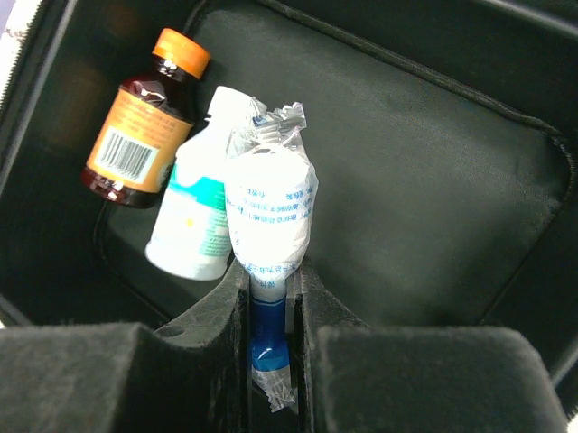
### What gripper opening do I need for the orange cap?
Something like 0.6 in.

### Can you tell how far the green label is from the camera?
That's 7.0 in.

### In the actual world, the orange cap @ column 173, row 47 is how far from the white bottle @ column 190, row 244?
Roughly 4.2 in in a straight line.

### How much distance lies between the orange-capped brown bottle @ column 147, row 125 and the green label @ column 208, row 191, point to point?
Just about 2.1 in.

